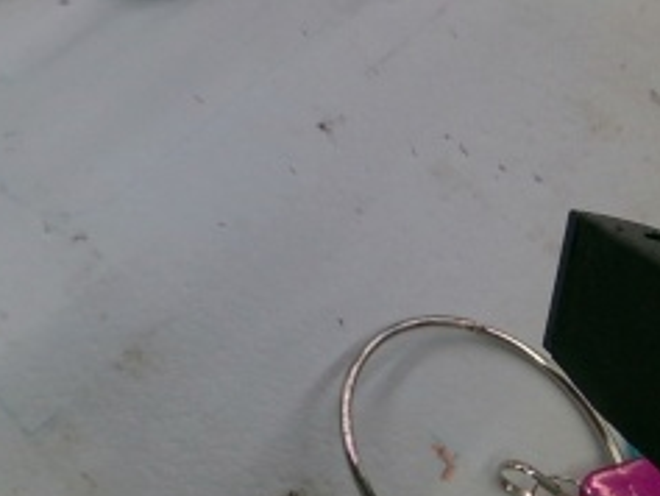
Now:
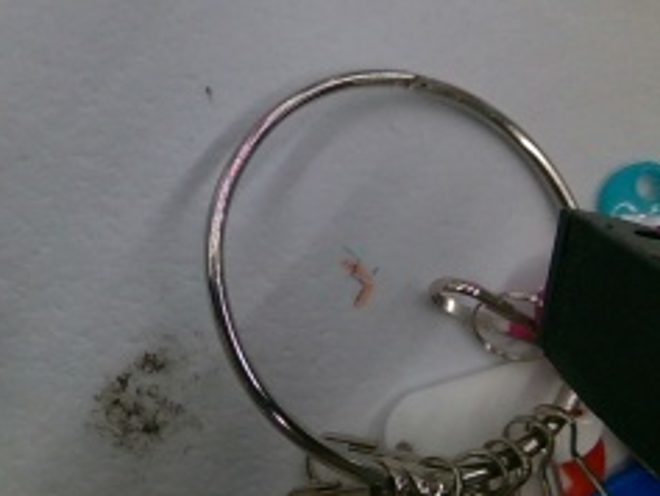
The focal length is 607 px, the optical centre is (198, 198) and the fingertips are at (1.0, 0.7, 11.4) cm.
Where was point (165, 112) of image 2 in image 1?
[313, 331]
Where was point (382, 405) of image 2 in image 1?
out of view
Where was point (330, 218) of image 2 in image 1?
[422, 413]
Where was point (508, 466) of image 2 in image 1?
out of view
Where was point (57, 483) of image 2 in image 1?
out of view
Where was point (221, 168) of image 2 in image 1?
[347, 368]
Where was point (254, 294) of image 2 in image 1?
[368, 460]
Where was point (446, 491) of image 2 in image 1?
out of view
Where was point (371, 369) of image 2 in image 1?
out of view
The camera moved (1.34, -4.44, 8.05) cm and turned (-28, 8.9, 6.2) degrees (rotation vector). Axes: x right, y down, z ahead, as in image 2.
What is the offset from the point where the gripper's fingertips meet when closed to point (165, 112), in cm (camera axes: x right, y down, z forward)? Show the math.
Match in image 1: (313, 331)
Lens distortion: small
Corrected for the turn = (313, 331) rotated by (28, -8.9, -6.2) degrees = (214, 20)
Parallax in y = 20 - 112 = -92 px
Pixels from centre = 20 - 198 = -178 px
Depth = (focal length * move down - pixels from centre * move ahead) / parallax = (607 * (-4.44) - (-178) * 8.05) / (-92) = (-2695.08 - (-1432.9)) / (-92) = -1262.18 / (-92) = 13.7 cm
Right of the camera = (x - centre x) * depth / focal length = (165 - 198) * 13.7 / 607 = -0.7 cm
Down from the camera = (y - centre y) * depth / focal length = (112 - 198) * 13.7 / 607 = -1.9 cm
From the fingertips = (right, down, depth) - fingertips = (-0.7, -1.9, 13.7) - (1.0, 0.7, 11.4) = (-1.7, -2.6, 2.3) cm
Between the fingers? no
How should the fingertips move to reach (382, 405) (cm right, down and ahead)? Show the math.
Match in image 1: out of view, so can't triangulate
Estimated depth ≈ 13.5 cm
Right of the camera = (x - centre x) * depth / focal length = (382 - 198) * 13.5 / 607 = 4.1 cm
Down from the camera = (y - centre y) * depth / focal length = (405 - 198) * 13.5 / 607 = 4.6 cm
From the fingertips = (right, down, depth) - fingertips = (4.1, 4.6, 13.5) - (1.0, 0.7, 11.4) = (3.1, 3.9, 2.1) cm
Between the fingers? no
